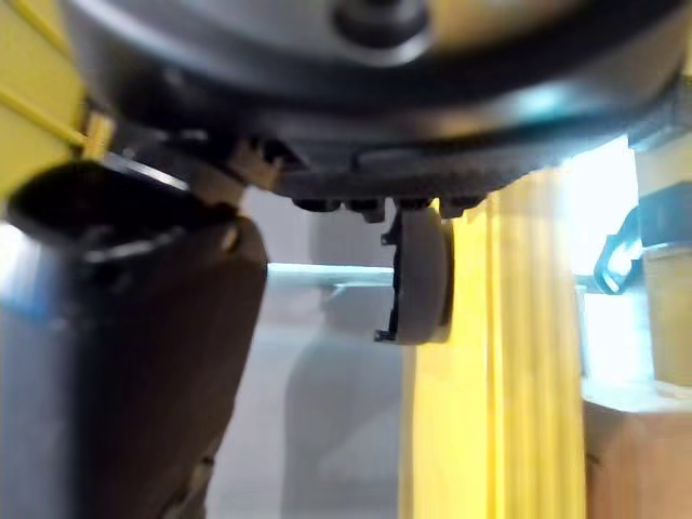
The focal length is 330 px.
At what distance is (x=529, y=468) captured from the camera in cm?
16.2

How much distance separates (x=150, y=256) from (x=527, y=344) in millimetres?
173

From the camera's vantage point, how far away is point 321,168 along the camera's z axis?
0.202ft

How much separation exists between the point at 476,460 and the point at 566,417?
5.1 centimetres

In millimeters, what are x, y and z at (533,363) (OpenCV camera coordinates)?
(92, 49, 166)

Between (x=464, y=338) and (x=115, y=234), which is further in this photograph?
(x=464, y=338)

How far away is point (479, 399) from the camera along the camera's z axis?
17.3cm

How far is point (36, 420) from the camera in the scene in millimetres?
41

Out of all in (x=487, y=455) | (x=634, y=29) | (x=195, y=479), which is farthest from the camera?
(x=487, y=455)

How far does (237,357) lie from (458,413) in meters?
0.178

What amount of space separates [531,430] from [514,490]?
0.029m

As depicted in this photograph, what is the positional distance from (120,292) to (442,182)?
57 millimetres

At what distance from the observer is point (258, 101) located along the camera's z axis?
4.6 centimetres

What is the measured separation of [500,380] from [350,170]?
0.144 meters

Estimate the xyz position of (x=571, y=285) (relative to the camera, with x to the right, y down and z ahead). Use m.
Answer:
(0.117, 0.010, 0.175)

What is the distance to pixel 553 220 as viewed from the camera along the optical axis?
0.174 m

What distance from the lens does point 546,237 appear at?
0.172 metres

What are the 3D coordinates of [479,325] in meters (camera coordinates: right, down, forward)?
(0.068, 0.032, 0.176)

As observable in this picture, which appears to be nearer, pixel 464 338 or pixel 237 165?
pixel 237 165

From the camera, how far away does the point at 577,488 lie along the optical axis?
169mm

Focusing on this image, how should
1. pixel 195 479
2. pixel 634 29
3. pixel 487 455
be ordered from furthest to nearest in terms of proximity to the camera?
pixel 487 455, pixel 195 479, pixel 634 29

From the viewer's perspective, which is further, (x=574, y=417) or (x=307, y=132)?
(x=574, y=417)

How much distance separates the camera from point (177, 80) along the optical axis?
0.150 ft
